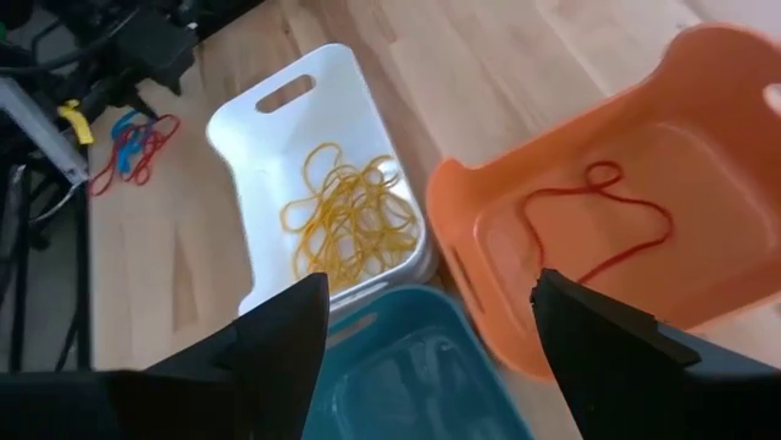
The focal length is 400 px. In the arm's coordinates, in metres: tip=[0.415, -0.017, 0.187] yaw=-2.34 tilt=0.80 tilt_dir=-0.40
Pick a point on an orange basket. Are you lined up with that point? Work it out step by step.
Orange basket: pixel (674, 249)
Where the gripper would land, going straight down: (501, 333)
Error right in the picture ≈ 0.111 m
Error up in the picture ≈ 0.055 m
Picture right, in the arm's axes = (cos(yaw), sin(yaw)) = (cos(-2.34), sin(-2.34)) = (-0.696, -0.718)
Picture up, in the arm's axes = (-sin(yaw), cos(yaw)) = (0.718, -0.696)
Move = error right · picture right + error up · picture up = 0.111 · (-0.696, -0.718) + 0.055 · (0.718, -0.696) = (-0.038, -0.118) m
Goal = tip + move = (0.415, -0.017) + (-0.038, -0.118) = (0.377, -0.135) m
Length of the move = √((-0.038)² + (-0.118)²) = 0.124 m
Lined up (within 0.02 m)? 0.124 ≥ 0.02, so no
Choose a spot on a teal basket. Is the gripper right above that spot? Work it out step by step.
Teal basket: pixel (410, 386)
Where the gripper would land, going straight down: (501, 333)
Error right in the picture ≈ -0.073 m
Error up in the picture ≈ -0.031 m
Picture right, in the arm's axes = (cos(yaw), sin(yaw)) = (cos(-2.34), sin(-2.34)) = (-0.696, -0.718)
Picture up, in the arm's axes = (-sin(yaw), cos(yaw)) = (0.718, -0.696)
Move = error right · picture right + error up · picture up = -0.073 · (-0.696, -0.718) + (-0.031) · (0.718, -0.696) = (0.029, 0.074) m
Goal = tip + move = (0.415, -0.017) + (0.029, 0.074) = (0.444, 0.057) m
Length of the move = √(0.029² + 0.074²) = 0.079 m
Lined up (within 0.02 m)? 0.079 ≥ 0.02, so no
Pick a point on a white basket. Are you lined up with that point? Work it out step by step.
White basket: pixel (264, 142)
Where the gripper would land, going straight down: (501, 333)
Error right in the picture ≈ -0.204 m
Error up in the picture ≈ 0.181 m
Picture right, in the arm's axes = (cos(yaw), sin(yaw)) = (cos(-2.34), sin(-2.34)) = (-0.696, -0.718)
Picture up, in the arm's axes = (-sin(yaw), cos(yaw)) = (0.718, -0.696)
Move = error right · picture right + error up · picture up = -0.204 · (-0.696, -0.718) + 0.181 · (0.718, -0.696) = (0.272, 0.020) m
Goal = tip + move = (0.415, -0.017) + (0.272, 0.020) = (0.687, 0.003) m
Length of the move = √(0.272² + 0.020²) = 0.273 m
Lined up (within 0.02 m)? 0.273 ≥ 0.02, so no
